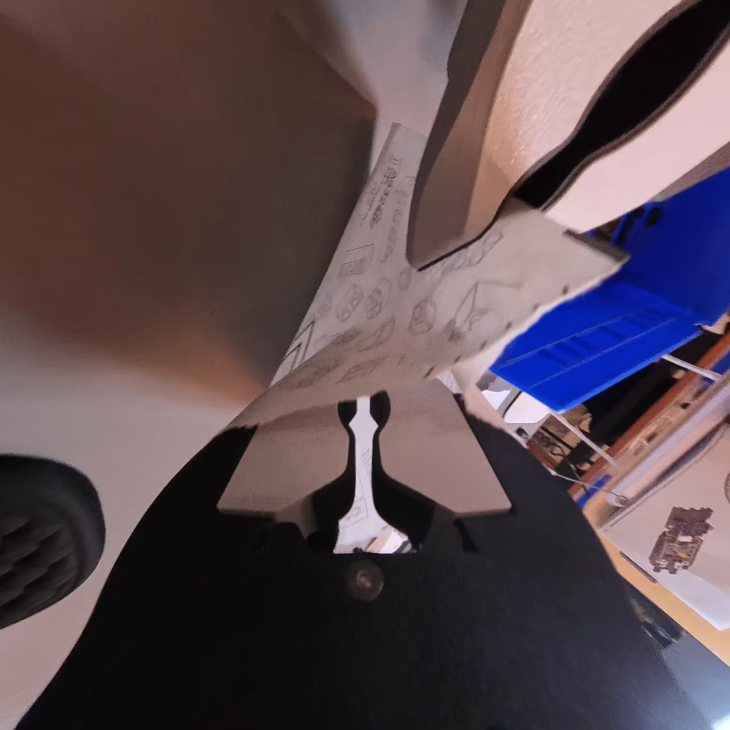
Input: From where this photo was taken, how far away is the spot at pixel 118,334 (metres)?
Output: 0.140 m
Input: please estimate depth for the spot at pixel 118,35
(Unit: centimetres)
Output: 9.5 cm
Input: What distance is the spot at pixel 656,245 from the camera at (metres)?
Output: 0.347 m
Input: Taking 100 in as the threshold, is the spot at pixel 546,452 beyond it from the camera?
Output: no
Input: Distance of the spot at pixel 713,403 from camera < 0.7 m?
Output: yes
